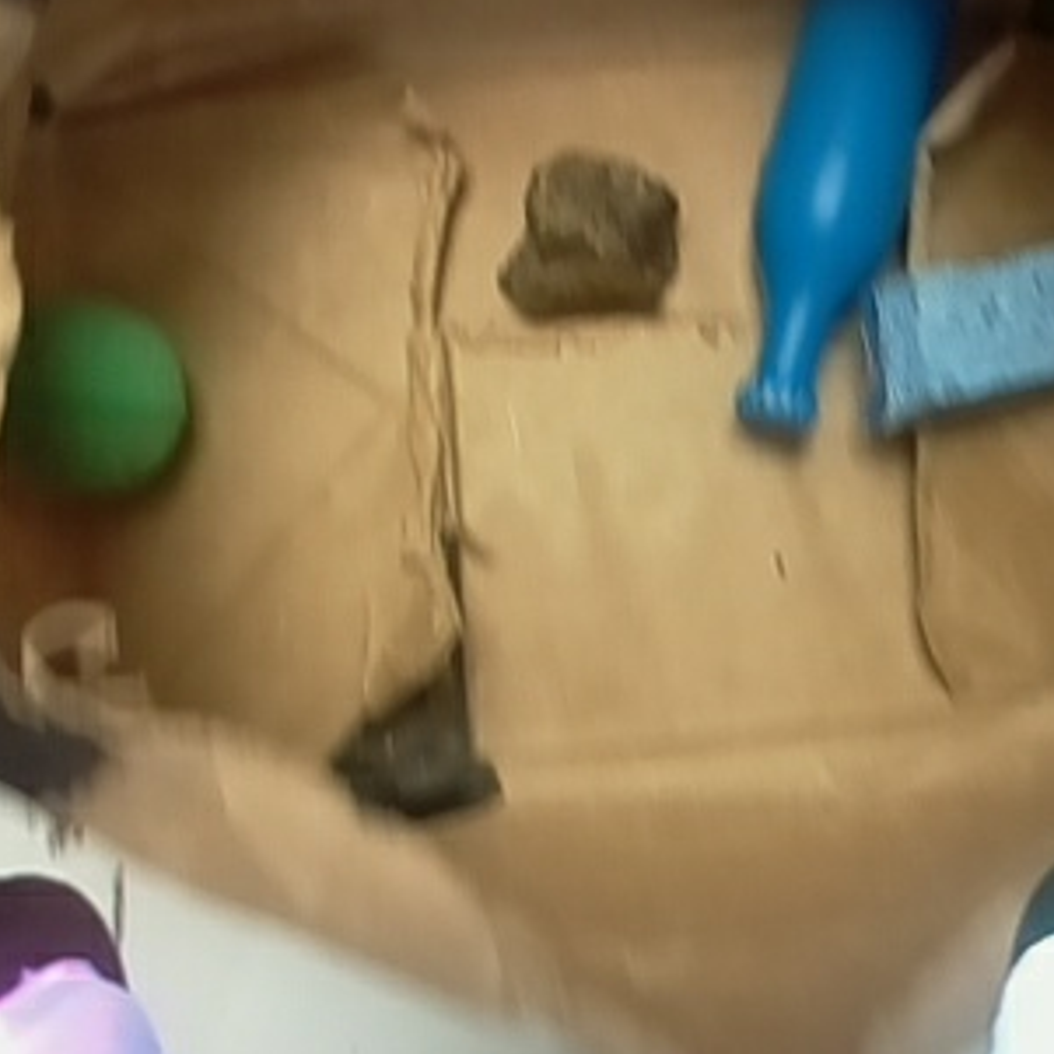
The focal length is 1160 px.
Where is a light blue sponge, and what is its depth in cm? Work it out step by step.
Pixel: (1010, 334)
Edges: (997, 261), (1020, 395)
Span in the image = √((1020 - 997)² + (395 - 261)²) = 136 px
True span ≈ 2.8 cm
Depth = focal length · true span / span in the image = 1160 · 2.8 / 136 = 23.9 cm
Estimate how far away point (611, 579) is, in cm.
25.9
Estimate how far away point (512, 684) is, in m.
0.256
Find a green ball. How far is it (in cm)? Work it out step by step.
Pixel: (99, 397)
Edges: (98, 302), (98, 498)
Span in the image = 498 - 302 = 196 px
True span ≈ 4.1 cm
Depth = focal length · true span / span in the image = 1160 · 4.1 / 196 = 24.3 cm
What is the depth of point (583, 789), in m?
0.254
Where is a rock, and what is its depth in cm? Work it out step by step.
Pixel: (593, 236)
Edges: (588, 152), (588, 316)
Span in the image = 316 - 152 = 164 px
True span ≈ 3.5 cm
Depth = focal length · true span / span in the image = 1160 · 3.5 / 164 = 24.8 cm
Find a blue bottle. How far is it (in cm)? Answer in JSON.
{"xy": [831, 148], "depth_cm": 24.1}
